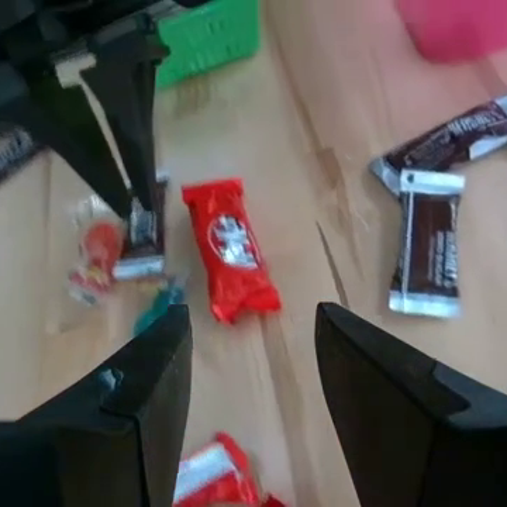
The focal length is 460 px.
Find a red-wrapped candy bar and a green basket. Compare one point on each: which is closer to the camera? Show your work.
Red-wrapped candy bar: pixel (241, 288), depth ≈ 24.3 cm
Green basket: pixel (213, 34), depth ≈ 31.1 cm
Depths: 24.3 < 31.1
Answer: red-wrapped candy bar
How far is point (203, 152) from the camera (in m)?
0.310
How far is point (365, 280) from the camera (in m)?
0.241
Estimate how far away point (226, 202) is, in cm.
27.1
